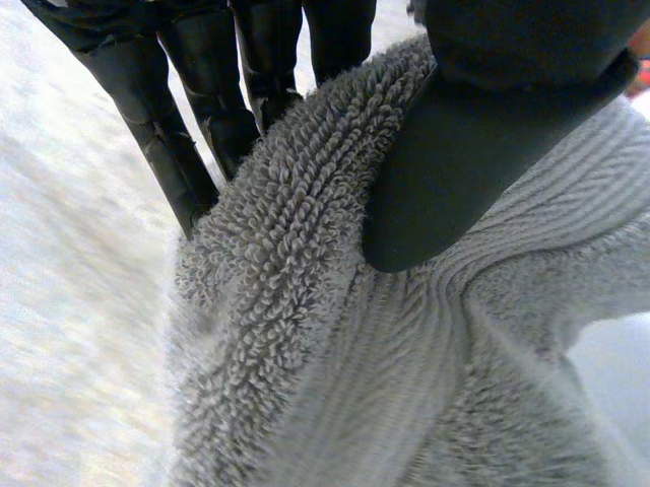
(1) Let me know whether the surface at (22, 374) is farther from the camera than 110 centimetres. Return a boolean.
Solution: false
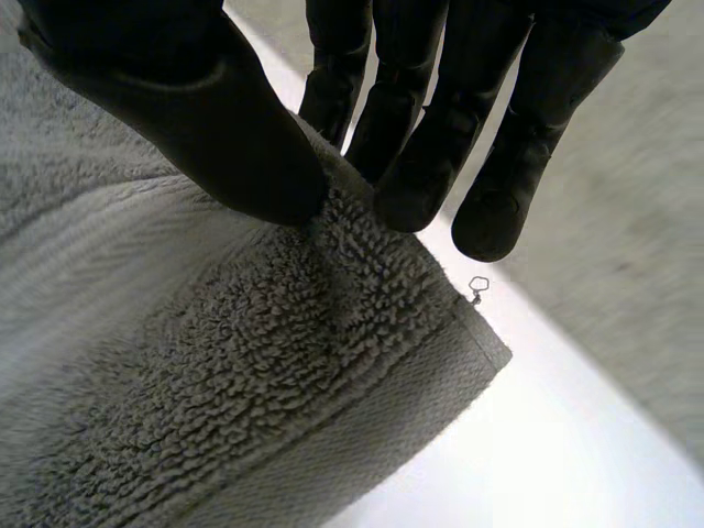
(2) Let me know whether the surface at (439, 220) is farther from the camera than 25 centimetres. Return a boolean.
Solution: true
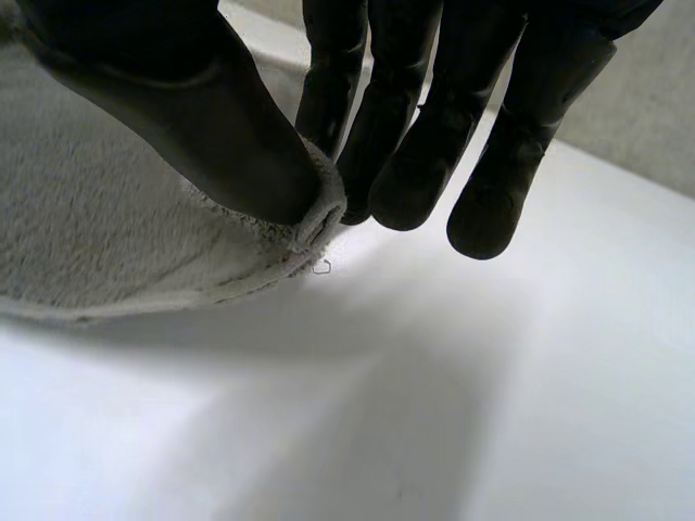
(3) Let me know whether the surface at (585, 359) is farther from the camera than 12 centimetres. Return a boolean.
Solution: true
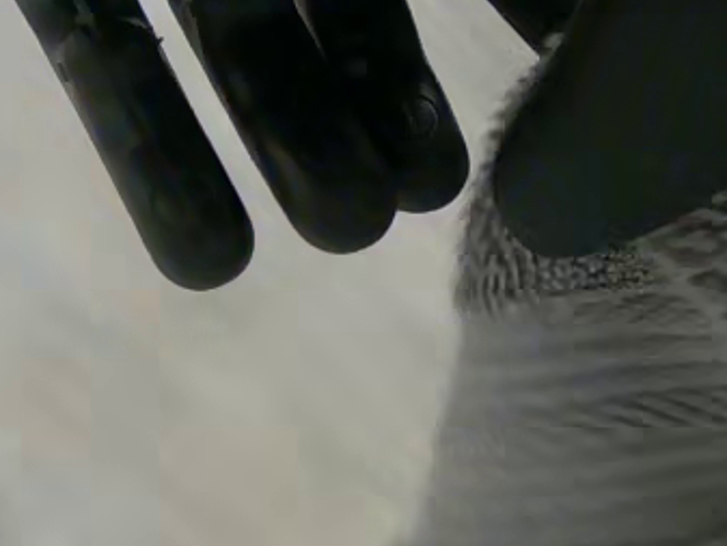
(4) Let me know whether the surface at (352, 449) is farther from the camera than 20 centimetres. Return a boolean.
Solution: true
